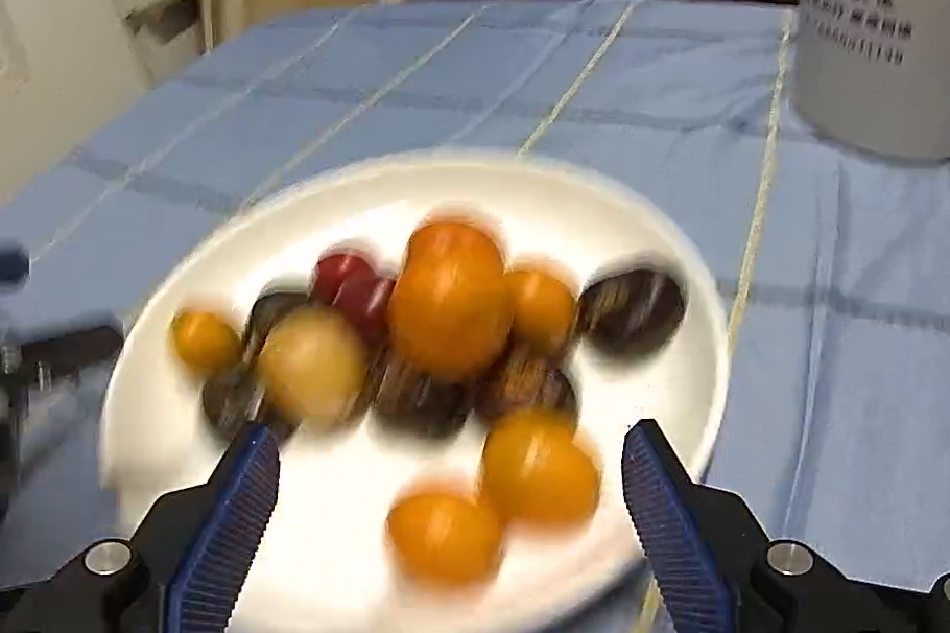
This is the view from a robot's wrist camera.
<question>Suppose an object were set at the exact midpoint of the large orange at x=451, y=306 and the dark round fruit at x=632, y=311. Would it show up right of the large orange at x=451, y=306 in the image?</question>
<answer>Yes</answer>
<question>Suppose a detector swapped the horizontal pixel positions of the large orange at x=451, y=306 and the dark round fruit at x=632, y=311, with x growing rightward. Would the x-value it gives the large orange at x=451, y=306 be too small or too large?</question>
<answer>Too large</answer>
